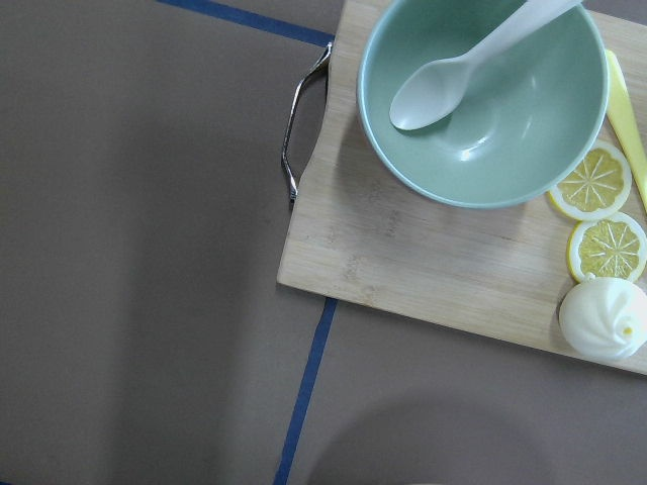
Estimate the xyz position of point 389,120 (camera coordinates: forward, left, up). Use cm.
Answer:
(30.3, -4.2, 7.8)

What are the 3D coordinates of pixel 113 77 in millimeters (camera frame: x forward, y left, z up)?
(337, 152, 118)

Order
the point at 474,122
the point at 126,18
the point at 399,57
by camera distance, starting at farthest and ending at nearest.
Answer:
the point at 126,18 → the point at 474,122 → the point at 399,57

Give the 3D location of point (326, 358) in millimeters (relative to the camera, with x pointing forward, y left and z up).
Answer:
(351, -1, -88)

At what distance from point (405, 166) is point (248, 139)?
0.402 feet

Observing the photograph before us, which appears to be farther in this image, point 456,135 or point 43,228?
point 43,228

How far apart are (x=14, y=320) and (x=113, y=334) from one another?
7.5cm

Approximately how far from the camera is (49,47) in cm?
33.7

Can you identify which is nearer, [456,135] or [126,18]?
[456,135]

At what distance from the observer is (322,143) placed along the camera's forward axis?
32.9 centimetres

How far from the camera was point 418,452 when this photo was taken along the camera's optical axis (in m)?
0.355

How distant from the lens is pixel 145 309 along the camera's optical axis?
1.142 ft

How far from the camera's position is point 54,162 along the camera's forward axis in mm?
341

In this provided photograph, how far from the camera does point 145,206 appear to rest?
34.3 cm

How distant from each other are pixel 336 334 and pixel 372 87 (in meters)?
0.178

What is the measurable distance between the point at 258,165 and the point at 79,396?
0.221 meters

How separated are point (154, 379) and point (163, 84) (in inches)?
8.60

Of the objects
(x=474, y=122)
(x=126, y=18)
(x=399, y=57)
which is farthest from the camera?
(x=126, y=18)

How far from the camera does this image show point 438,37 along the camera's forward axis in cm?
29.3

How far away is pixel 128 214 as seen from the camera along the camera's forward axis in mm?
344

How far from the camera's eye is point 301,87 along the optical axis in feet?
1.106

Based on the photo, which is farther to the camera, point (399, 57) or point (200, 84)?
point (200, 84)

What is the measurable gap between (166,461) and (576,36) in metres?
0.398
